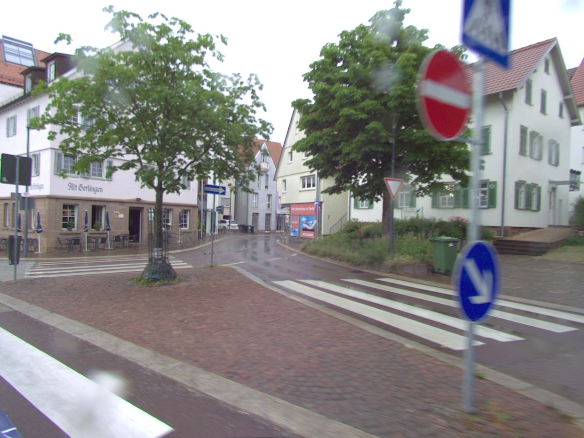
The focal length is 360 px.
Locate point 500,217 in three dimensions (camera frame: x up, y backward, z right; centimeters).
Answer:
(6, -1860, 1019)

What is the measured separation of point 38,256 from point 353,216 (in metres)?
19.3

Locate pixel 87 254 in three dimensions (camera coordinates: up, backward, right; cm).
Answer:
(-182, -1851, -1078)

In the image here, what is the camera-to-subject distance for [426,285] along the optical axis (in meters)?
9.48

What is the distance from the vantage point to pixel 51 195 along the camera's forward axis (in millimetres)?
18299

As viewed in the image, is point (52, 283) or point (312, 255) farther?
point (312, 255)

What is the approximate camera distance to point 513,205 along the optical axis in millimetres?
18472

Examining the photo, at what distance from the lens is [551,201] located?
22118 mm

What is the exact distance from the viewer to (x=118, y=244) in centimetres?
2004

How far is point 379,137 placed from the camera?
1275 cm

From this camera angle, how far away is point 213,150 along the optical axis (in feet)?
31.4

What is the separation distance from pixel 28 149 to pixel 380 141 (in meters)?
19.3

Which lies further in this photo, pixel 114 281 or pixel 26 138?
pixel 26 138

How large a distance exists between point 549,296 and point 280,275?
634 centimetres

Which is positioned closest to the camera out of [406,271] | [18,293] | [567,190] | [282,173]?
[18,293]

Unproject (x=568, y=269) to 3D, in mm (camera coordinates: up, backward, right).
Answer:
(-1441, -11211, 8061)

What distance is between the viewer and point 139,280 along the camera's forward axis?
32.2 feet

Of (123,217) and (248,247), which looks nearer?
(123,217)

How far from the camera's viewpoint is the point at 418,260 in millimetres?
11579

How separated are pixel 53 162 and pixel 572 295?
2148 centimetres

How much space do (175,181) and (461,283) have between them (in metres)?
7.44

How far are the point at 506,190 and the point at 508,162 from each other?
51.2 inches

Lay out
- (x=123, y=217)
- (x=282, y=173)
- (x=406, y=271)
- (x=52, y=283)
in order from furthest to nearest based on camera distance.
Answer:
(x=282, y=173)
(x=123, y=217)
(x=406, y=271)
(x=52, y=283)
